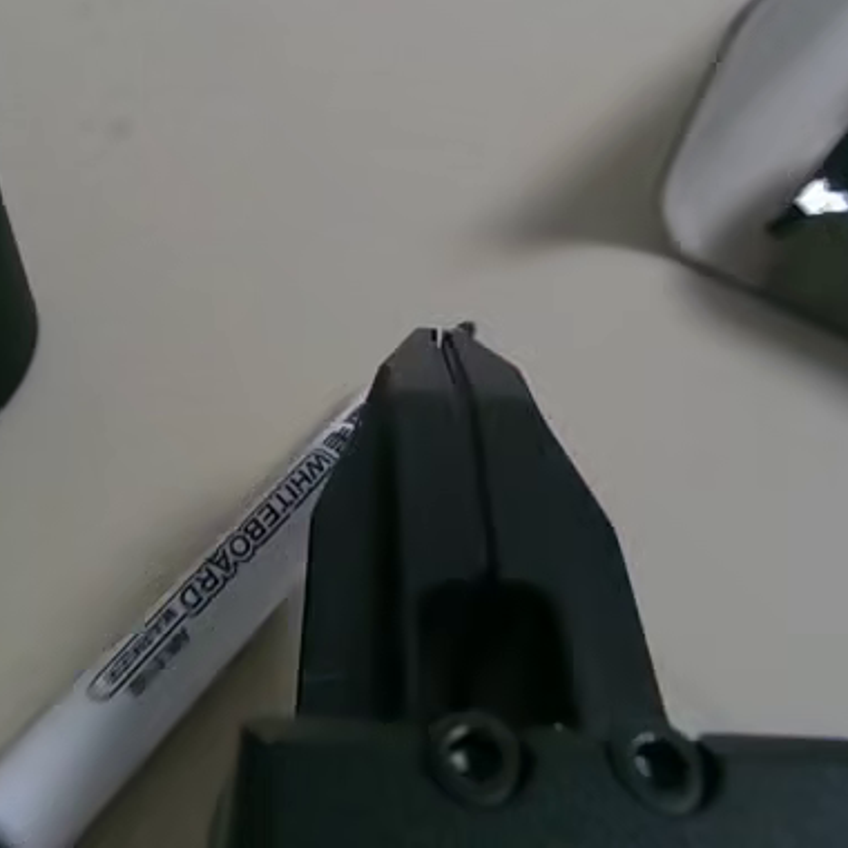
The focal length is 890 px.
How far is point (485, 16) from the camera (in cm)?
25.9
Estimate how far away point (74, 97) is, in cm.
24.0
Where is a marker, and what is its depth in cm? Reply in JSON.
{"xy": [39, 797], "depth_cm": 11.1}
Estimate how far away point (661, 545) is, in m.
0.147
